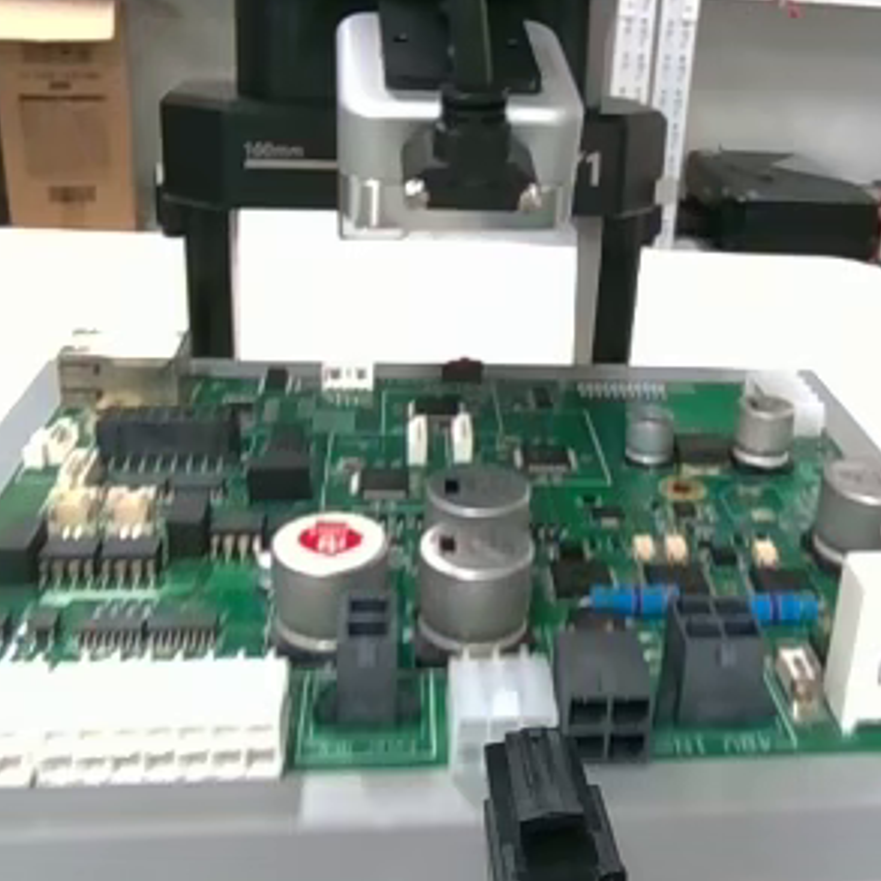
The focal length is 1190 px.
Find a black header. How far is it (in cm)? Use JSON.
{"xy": [602, 681], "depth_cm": 16.4}
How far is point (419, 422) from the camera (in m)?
0.26
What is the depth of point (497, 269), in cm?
84.9
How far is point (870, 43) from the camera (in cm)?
286.4
